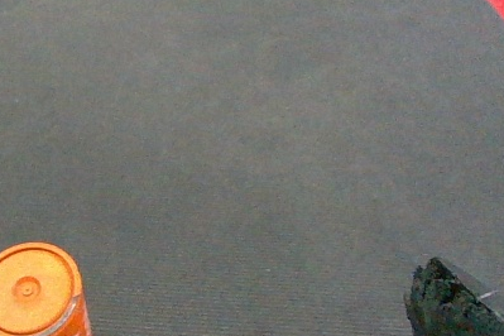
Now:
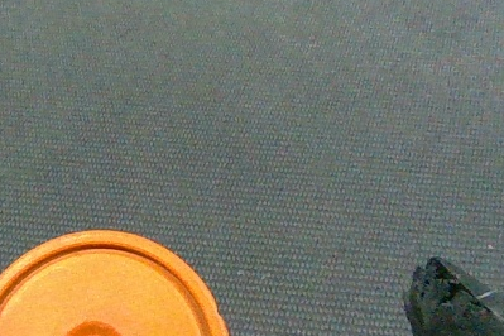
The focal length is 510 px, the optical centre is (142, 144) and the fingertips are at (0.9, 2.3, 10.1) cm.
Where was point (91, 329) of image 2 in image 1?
[26, 278]
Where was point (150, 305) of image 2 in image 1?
[50, 268]
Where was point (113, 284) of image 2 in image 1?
[35, 262]
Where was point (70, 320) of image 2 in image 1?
[17, 275]
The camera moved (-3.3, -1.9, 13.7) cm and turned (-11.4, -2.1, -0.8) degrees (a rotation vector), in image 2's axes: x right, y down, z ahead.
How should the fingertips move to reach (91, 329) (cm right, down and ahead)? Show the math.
Match in image 1: (26, 278)
Lens distortion: small
Without the rotation = (26, 278) rotated by (11.4, 2.1, 0.8) degrees = (48, 172)
Parallax in y = 172 - 329 = -157 px
Pixels from centre = 172 - 144 = 28 px
Depth = (focal length * move down - pixels from centre * move ahead) / parallax = (510 * (-1.9) - 28 * 13.7) / (-157) = (-969 - 383.6) / (-157) = -1352.6 / (-157) = 8.6 cm
Right of the camera = (x - centre x) * depth / focal length = (91 - 142) * 8.6 / 510 = -0.9 cm
Down from the camera = (y - centre y) * depth / focal length = (329 - 144) * 8.6 / 510 = 3.1 cm
Offset = (right, down, depth) - fingertips = (-0.9, 3.1, 8.6) - (0.9, 2.3, 10.1) = (-1.8, 0.8, -1.5) cm
Between the fingers? yes
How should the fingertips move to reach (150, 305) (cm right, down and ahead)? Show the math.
Match in image 1: (50, 268)
Lens distortion: small
Without the rotation = (50, 268) rotated by (11.4, 2.1, 0.8) degrees = (71, 163)
Parallax in y = 163 - 305 = -142 px
Pixels from centre = 163 - 144 = 19 px
Depth = (focal length * move down - pixels from centre * move ahead) / parallax = (510 * (-1.9) - 19 * 13.7) / (-142) = (-969 - 260.3) / (-142) = -1229.3 / (-142) = 8.7 cm
Right of the camera = (x - centre x) * depth / focal length = (150 - 142) * 8.7 / 510 = 0.1 cm
Down from the camera = (y - centre y) * depth / focal length = (305 - 144) * 8.7 / 510 = 2.7 cm
Offset = (right, down, depth) - fingertips = (0.1, 2.7, 8.7) - (0.9, 2.3, 10.1) = (-0.8, 0.4, -1.4) cm
Between the fingers? yes
